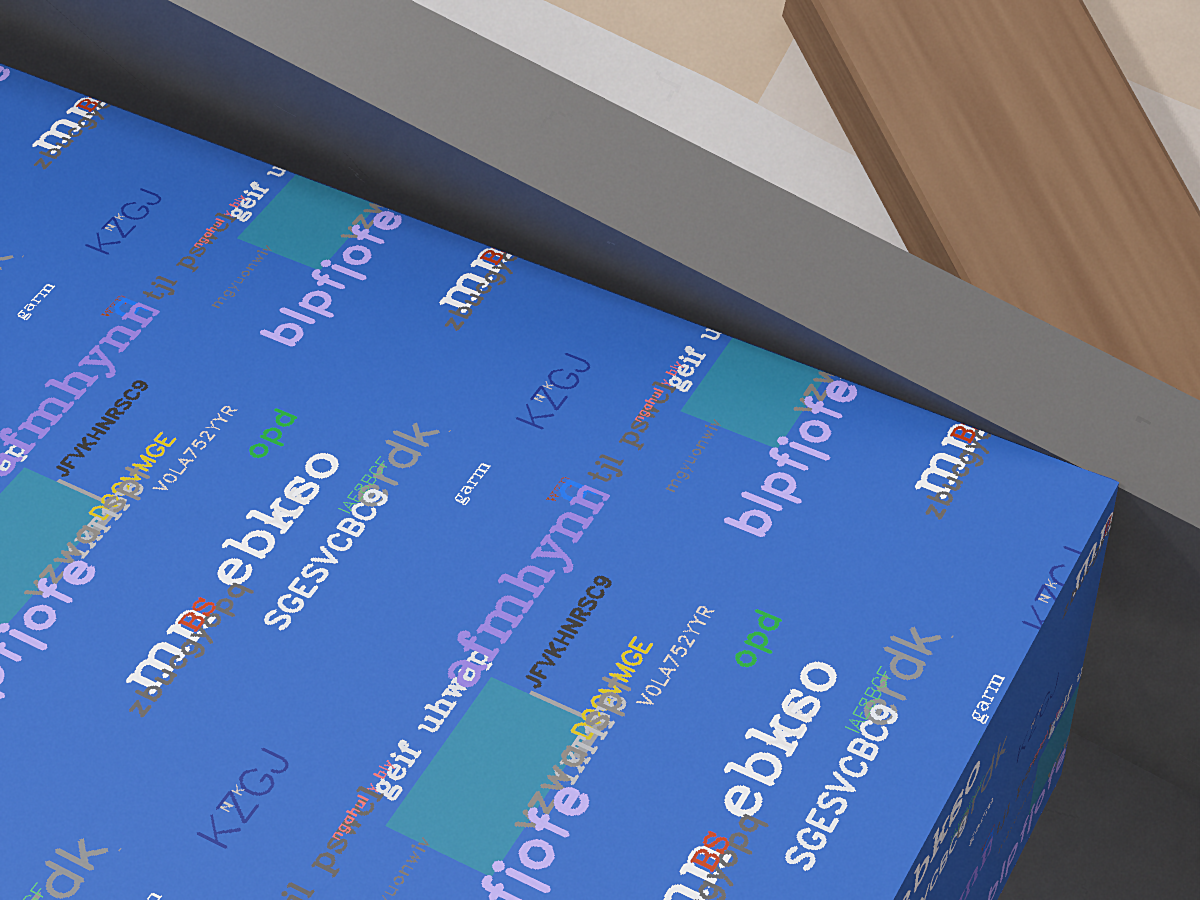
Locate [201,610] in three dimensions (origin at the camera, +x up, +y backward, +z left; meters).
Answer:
(-0.015, -0.219, 0.037)

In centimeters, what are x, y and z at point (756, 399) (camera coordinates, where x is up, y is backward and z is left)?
(0.5, -23.3, -1.6)

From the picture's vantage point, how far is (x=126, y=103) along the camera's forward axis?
292 mm

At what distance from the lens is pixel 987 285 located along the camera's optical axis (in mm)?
380

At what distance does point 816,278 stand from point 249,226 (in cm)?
6.4

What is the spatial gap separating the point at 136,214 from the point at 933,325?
0.290ft

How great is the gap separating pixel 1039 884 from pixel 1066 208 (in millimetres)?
111

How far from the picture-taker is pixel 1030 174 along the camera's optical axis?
383 mm

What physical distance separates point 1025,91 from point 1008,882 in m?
0.131

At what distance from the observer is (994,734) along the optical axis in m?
0.212

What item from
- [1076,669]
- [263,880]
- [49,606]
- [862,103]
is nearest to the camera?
[263,880]

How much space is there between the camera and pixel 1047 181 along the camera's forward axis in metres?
0.383

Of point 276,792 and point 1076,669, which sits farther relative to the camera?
point 1076,669

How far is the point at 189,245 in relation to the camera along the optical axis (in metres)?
0.251

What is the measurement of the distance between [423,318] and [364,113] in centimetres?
2.2

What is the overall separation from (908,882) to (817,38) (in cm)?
22.4

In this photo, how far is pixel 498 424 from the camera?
233 millimetres

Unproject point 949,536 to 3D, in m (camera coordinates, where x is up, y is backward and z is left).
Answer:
(-0.008, -0.221, -0.033)

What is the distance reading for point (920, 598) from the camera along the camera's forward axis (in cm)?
21.6

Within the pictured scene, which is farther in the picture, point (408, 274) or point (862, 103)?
point (862, 103)

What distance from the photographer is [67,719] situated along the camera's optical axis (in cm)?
21.2

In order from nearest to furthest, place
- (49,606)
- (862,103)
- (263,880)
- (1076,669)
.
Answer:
1. (263,880)
2. (49,606)
3. (1076,669)
4. (862,103)
